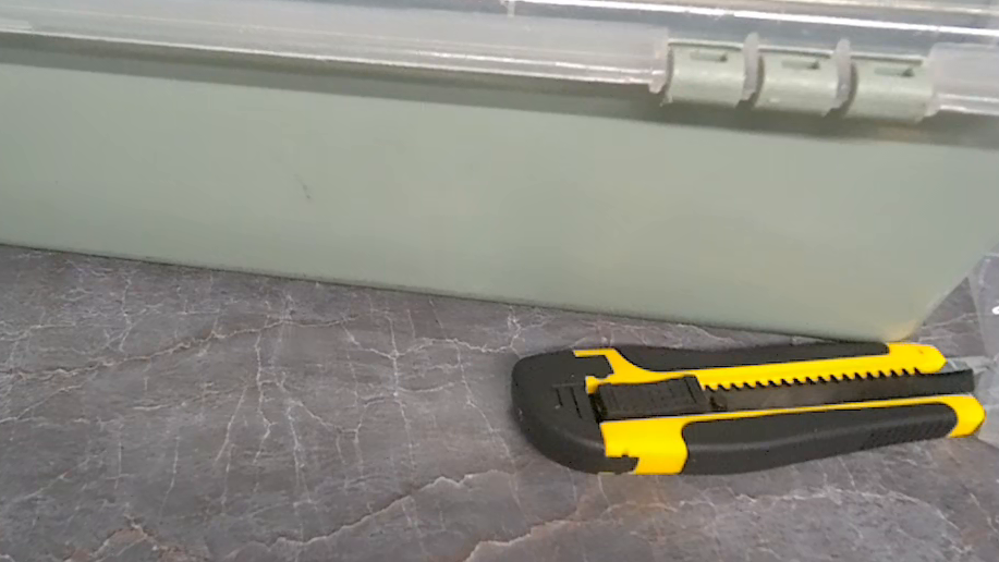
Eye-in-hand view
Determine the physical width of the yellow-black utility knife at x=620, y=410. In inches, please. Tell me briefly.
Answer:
Measured across, the yellow-black utility knife at x=620, y=410 comes to 1.5 in.
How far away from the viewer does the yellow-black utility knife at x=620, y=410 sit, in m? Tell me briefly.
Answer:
Measured from the camera, the yellow-black utility knife at x=620, y=410 is 0.213 m away.
